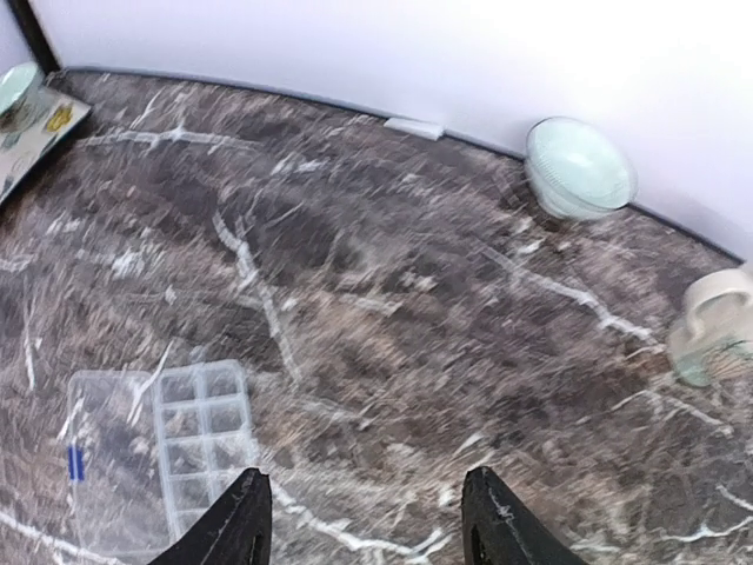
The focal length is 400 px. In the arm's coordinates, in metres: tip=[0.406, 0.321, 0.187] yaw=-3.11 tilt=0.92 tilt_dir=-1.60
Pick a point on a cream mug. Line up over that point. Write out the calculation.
Cream mug: pixel (710, 346)
Spot straight below the gripper: (349, 478)
Offset right in the image ≈ 0.292 m
Offset up in the image ≈ 0.067 m
Image right, in the arm's axes = (cos(yaw), sin(yaw)) = (cos(-3.11), sin(-3.11)) = (-1.000, -0.032)
Image up, in the arm's axes = (-sin(yaw), cos(yaw)) = (0.032, -1.000)
Move = offset right * image right + offset up * image up = 0.292 * (-1.000, -0.032) + 0.067 * (0.032, -1.000) = (-0.290, -0.076) m
Target = tip + move = (0.406, 0.321) + (-0.290, -0.076) = (0.116, 0.245) m
Distance to move = sqrt((-0.290)^2 + (-0.076)^2) = 0.300 m
Lined up already (within 0.02 m)? 0.300 >= 0.02, so no
